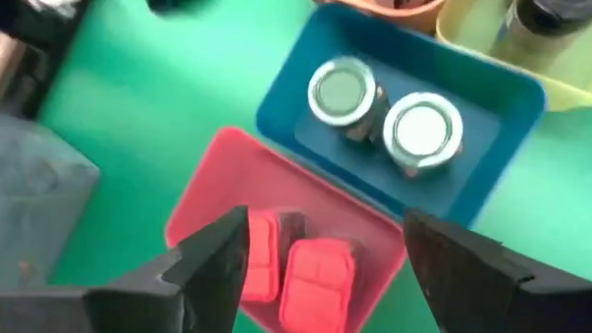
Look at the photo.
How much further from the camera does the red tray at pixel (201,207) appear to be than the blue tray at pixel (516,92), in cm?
about 8.1 cm
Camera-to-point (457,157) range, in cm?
about 27.3 cm
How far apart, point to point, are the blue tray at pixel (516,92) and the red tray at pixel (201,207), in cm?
about 28.9 cm
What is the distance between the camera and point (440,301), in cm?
about 8.4 cm
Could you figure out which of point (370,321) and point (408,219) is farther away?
point (370,321)
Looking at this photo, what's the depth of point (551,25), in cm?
about 18.9 cm
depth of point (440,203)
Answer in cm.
about 27.4 cm
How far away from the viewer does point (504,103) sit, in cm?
about 25.7 cm
